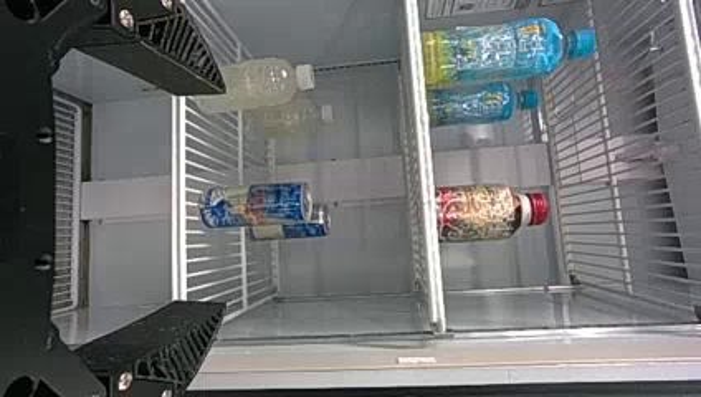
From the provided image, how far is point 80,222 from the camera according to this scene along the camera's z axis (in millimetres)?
799

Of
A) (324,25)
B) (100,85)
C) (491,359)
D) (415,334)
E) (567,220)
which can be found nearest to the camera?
(491,359)

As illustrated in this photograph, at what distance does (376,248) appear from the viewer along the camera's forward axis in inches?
28.80

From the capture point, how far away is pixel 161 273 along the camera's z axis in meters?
0.77

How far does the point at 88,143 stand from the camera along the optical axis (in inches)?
32.75

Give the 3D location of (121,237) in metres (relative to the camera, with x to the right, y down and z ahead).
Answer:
(-0.524, 0.090, 0.796)

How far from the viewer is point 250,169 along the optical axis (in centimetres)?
70.2

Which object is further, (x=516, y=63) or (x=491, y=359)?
(x=516, y=63)

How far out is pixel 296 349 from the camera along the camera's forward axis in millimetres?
393

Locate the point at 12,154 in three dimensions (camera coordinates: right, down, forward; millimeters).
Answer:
(-69, -9, 72)

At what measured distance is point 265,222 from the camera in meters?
0.46

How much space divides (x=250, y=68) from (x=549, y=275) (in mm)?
639

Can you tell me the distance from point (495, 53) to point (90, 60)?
70.1cm

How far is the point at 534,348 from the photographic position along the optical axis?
1.155 feet

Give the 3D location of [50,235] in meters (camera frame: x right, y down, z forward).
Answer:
(-0.068, 0.009, 0.079)

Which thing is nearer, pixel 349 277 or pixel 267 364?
pixel 267 364

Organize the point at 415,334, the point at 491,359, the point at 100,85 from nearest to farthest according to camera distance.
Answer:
the point at 491,359 < the point at 415,334 < the point at 100,85

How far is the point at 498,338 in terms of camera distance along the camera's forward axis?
38.3cm

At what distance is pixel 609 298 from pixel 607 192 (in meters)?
0.21

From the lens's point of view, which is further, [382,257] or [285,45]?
[382,257]

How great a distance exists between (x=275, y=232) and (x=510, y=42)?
0.42m

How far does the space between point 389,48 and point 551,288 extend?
53.3cm

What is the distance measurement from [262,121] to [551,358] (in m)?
0.51
